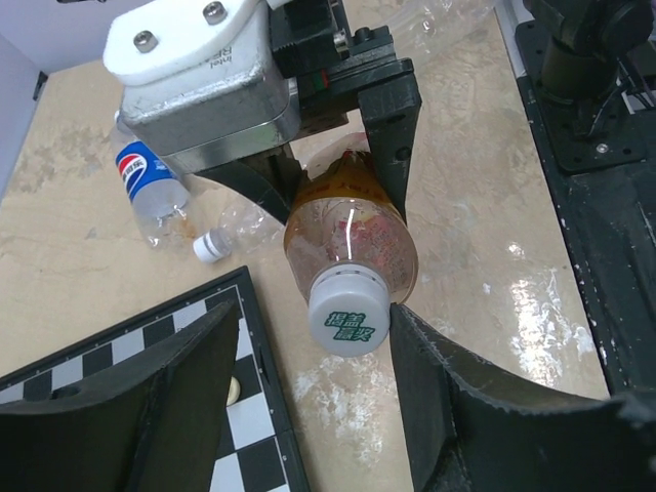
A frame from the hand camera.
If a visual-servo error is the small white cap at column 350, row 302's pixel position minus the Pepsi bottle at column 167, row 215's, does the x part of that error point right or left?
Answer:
Right
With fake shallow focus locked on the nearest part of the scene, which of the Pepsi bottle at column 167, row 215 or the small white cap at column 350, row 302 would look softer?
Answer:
The Pepsi bottle
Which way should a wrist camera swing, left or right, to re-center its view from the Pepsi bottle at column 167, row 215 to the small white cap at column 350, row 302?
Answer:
Right
